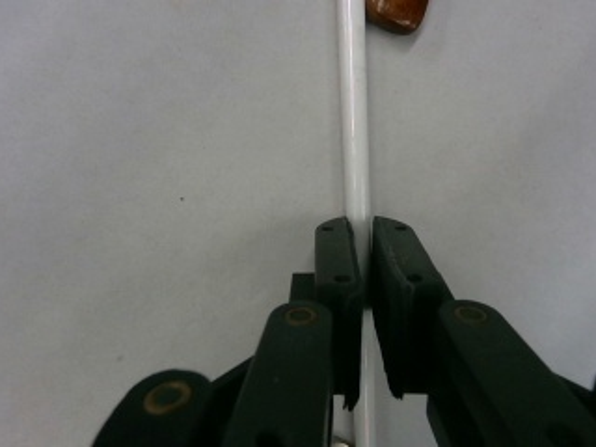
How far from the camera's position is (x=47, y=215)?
0.349ft

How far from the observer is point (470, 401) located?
0.05 m

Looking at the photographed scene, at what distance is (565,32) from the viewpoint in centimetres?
11.1

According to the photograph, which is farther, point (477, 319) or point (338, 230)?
point (338, 230)

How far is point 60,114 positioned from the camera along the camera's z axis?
10.6 centimetres

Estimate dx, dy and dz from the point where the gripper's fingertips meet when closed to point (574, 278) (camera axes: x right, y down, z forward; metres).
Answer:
(0.064, 0.009, 0.001)

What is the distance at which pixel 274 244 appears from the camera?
10.9cm

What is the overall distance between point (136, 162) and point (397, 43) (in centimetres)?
7.7

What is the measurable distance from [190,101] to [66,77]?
0.03 meters

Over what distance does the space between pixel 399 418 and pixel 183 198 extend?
7.9 cm

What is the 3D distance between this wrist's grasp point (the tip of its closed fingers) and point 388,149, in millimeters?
29

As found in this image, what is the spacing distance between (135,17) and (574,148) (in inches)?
4.97

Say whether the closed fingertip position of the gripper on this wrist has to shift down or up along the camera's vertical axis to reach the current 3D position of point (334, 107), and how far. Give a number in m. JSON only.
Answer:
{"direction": "up", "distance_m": 0.039}

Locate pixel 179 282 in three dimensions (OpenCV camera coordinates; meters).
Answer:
(-0.031, 0.015, 0.108)

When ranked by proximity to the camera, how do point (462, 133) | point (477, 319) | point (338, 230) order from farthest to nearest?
point (462, 133), point (338, 230), point (477, 319)

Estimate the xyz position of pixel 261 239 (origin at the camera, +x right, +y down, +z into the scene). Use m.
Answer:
(-0.009, 0.004, 0.109)

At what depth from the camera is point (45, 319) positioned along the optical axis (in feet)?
0.35

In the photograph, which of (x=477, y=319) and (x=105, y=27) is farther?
(x=105, y=27)

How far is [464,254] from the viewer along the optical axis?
111 mm

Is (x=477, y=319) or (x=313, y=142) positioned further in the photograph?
(x=313, y=142)

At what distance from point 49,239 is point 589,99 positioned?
0.15m

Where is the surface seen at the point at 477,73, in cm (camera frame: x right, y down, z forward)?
(5.1, -4.2, 11.0)

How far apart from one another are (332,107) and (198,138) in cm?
3.6

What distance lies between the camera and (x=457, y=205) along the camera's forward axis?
0.364 feet

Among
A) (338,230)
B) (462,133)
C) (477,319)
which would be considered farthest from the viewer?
(462,133)

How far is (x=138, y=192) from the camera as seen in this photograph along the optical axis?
107mm

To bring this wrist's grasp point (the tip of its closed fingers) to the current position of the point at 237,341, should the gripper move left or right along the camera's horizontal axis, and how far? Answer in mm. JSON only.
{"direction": "left", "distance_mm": 34}
